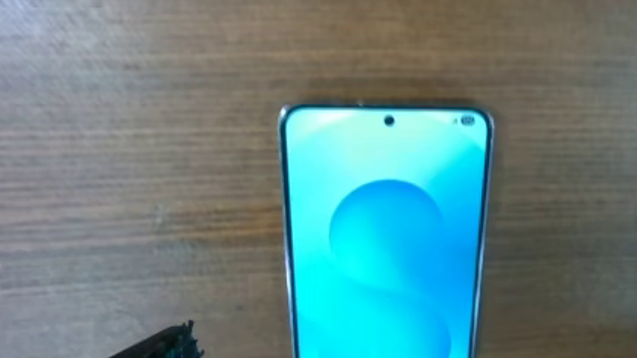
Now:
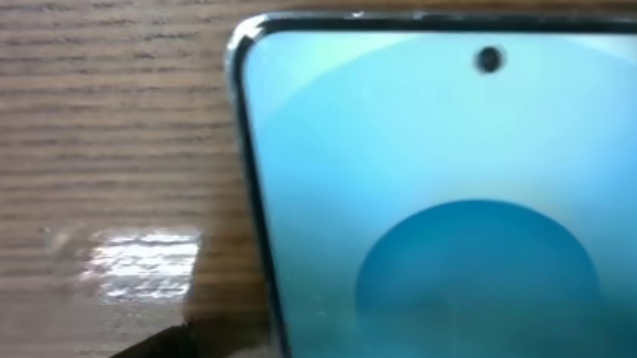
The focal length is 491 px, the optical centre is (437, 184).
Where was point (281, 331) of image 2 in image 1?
[290, 256]
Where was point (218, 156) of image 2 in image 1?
[260, 166]
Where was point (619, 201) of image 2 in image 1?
[450, 181]
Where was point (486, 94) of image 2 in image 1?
[389, 135]
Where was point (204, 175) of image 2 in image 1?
[252, 175]
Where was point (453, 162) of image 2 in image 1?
[375, 165]
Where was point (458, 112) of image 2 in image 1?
[377, 142]
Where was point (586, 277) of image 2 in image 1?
[439, 219]
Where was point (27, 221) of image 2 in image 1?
[149, 203]
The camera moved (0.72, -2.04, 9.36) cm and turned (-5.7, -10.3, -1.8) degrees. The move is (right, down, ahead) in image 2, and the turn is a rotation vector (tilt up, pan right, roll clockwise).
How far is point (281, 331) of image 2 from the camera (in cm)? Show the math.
Same point in image 1: (290, 256)
Lens distortion: small
Corrected for the turn = (290, 256) rotated by (5.7, 10.3, 1.8) degrees = (382, 202)
Parallax in y = 202 - 331 = -129 px
Pixels from centre = 202 - 184 = 18 px
Depth = (focal length × move down - pixels from centre × move ahead) / parallax = (491 × (-2.04) - 18 × 9.36) / (-129) = (-1001.64 - 168.48) / (-129) = -1170.12 / (-129) = 9.1 cm
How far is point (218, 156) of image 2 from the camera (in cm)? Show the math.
Same point in image 1: (260, 166)
Lens distortion: small
Corrected for the turn = (260, 166) rotated by (5.7, 10.3, 1.8) degrees = (355, 115)
Parallax in x = 355 - 218 = 137 px
Pixels from centre = 355 - 437 = -82 px
Depth = (focal length × move right - pixels from centre × move ahead) / parallax = (491 × 0.72 - (-82) × 9.36) / 137 = (353.52 - (-767.52)) / 137 = 1121.04 / 137 = 8.2 cm
